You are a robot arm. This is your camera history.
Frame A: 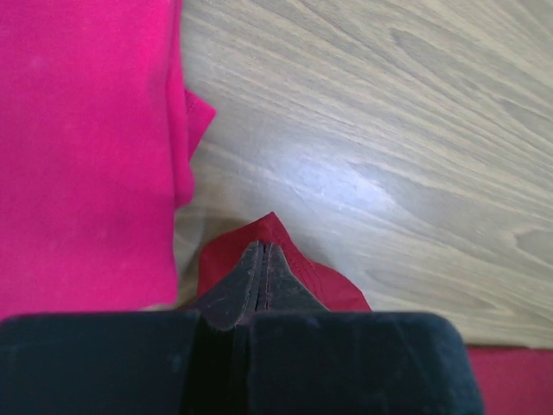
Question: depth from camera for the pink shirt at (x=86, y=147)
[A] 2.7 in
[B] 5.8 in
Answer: B

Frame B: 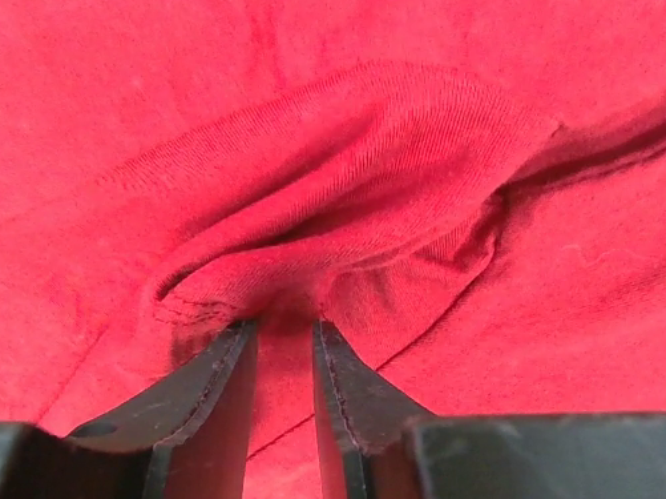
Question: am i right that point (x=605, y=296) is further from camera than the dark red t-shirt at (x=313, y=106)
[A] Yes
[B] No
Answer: A

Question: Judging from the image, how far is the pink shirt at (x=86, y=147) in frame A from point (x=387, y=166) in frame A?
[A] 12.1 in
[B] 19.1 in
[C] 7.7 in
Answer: C

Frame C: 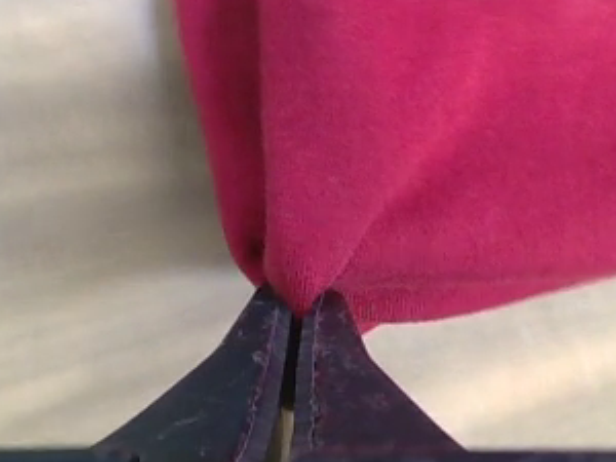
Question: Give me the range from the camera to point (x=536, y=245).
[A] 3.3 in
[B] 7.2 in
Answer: B

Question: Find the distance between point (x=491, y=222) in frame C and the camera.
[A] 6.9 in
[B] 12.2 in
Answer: A

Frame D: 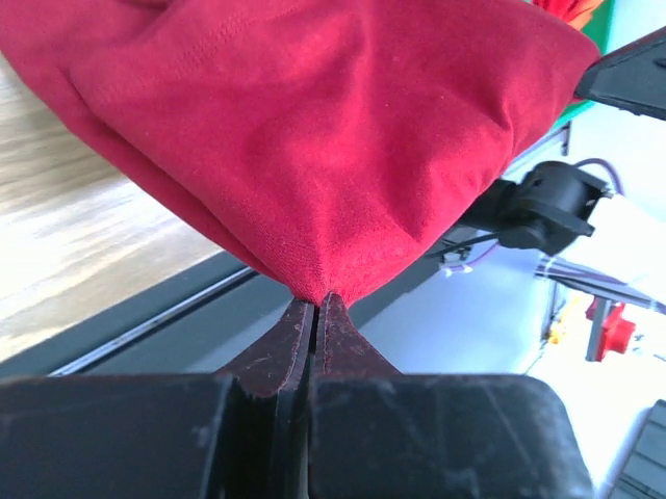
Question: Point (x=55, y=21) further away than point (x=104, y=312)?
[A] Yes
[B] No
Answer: B

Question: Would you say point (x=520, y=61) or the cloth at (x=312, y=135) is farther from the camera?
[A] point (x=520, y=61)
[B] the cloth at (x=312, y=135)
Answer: A

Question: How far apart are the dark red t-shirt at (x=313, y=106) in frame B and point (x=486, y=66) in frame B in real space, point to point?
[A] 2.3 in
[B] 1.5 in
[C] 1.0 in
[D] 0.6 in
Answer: B

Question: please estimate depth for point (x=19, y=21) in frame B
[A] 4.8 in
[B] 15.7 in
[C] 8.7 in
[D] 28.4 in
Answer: A

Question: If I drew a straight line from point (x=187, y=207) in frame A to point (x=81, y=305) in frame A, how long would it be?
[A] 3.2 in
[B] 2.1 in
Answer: A

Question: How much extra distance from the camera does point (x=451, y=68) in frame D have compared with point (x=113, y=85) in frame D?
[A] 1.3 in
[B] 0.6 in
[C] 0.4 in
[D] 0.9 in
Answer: A

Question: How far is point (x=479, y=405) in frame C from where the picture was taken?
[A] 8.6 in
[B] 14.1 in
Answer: A

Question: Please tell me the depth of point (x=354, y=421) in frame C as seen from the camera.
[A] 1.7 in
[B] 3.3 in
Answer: B

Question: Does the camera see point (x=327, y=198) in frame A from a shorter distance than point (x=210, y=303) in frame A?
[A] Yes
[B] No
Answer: B

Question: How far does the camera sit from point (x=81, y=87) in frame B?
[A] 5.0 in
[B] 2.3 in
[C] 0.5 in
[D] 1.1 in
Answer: A

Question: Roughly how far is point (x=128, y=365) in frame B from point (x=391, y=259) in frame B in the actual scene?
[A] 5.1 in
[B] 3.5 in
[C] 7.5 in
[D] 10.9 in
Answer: B

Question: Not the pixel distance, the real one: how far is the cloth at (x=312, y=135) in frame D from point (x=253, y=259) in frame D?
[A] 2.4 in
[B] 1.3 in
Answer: A

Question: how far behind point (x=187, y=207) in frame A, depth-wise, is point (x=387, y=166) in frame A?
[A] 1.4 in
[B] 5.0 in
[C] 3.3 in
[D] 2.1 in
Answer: A

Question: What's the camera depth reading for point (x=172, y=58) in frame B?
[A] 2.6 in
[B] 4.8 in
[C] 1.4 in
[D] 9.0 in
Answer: B

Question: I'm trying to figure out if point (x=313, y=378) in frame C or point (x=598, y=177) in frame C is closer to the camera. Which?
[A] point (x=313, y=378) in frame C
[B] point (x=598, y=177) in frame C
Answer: A

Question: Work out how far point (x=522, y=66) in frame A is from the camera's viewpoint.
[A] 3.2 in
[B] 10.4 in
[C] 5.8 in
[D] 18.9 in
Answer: B

